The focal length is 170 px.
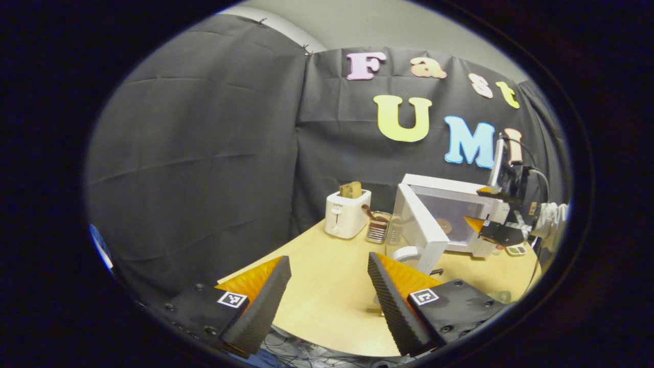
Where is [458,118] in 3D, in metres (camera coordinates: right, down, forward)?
(0.785, -0.479, 0.666)

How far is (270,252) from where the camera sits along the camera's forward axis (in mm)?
907

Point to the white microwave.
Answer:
(439,182)

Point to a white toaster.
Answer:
[346,218]

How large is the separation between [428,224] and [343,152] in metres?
0.832

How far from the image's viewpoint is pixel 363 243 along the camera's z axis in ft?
1.958

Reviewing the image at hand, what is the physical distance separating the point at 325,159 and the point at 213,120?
70.1cm

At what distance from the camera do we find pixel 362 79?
85.0 cm

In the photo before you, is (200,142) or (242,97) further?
(242,97)

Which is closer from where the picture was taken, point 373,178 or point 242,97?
point 242,97

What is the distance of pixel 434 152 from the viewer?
78.5 cm

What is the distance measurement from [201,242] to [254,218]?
34.0 cm

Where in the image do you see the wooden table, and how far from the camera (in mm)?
[332, 285], 367 mm

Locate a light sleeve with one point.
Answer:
(551, 221)

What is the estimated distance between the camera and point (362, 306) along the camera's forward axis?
286 millimetres

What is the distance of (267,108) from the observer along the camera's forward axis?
2.448 feet

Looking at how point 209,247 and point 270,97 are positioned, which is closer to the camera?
point 209,247

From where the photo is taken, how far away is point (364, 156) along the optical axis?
0.936m

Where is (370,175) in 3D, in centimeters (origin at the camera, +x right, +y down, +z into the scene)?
(24.5, -8.4, 93.6)

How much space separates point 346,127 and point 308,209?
67.8 cm

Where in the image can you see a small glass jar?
(378,231)

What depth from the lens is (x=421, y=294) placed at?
6.1 centimetres
